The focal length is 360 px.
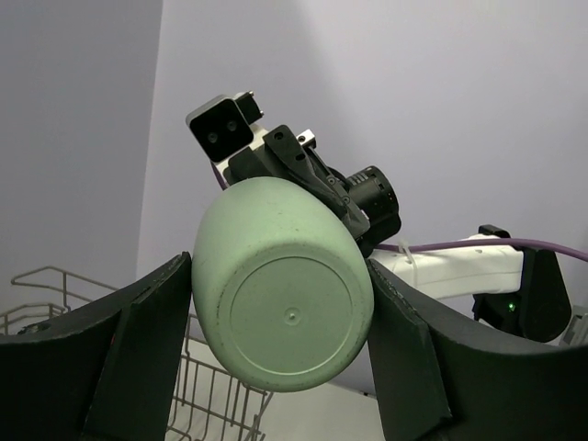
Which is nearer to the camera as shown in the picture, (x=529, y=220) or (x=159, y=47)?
(x=529, y=220)

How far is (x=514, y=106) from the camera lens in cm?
67.3

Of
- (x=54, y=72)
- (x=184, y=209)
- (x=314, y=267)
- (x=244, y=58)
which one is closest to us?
(x=314, y=267)

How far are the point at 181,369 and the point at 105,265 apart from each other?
0.845 meters

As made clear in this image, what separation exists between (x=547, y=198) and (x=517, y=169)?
8.1 cm

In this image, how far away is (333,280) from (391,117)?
26.73 inches

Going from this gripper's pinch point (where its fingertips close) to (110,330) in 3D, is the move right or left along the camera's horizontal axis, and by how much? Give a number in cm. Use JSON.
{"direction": "left", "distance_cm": 3.7}

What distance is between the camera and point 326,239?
0.113 m

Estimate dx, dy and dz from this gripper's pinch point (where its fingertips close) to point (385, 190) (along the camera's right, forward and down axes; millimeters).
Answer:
(93, 190, -48)

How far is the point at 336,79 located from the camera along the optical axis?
737 millimetres

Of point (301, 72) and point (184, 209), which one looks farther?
point (184, 209)

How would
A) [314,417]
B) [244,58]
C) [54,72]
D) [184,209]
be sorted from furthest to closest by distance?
[184,209], [244,58], [314,417], [54,72]

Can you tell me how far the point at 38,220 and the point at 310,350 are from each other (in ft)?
2.188

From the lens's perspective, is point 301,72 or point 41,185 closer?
point 41,185

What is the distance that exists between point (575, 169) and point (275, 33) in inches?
25.48

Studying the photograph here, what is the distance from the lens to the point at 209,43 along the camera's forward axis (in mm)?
781

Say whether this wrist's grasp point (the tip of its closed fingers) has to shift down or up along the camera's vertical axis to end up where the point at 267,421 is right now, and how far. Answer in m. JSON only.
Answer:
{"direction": "down", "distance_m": 0.355}

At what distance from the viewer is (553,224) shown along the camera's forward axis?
69.6 centimetres

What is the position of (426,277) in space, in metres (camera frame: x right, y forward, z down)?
(0.143, 0.384, 0.059)

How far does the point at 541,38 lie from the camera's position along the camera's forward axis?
644mm

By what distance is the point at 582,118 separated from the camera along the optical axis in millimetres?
652

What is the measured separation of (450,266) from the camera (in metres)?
0.388

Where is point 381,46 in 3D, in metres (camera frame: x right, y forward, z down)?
(0.176, 0.706, -0.349)

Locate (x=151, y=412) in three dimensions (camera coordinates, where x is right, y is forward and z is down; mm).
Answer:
(-24, 61, 33)

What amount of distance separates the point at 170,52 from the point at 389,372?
2.966 ft

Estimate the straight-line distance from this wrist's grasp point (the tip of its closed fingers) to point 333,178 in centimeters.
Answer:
13.9

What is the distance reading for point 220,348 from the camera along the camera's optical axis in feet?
0.340
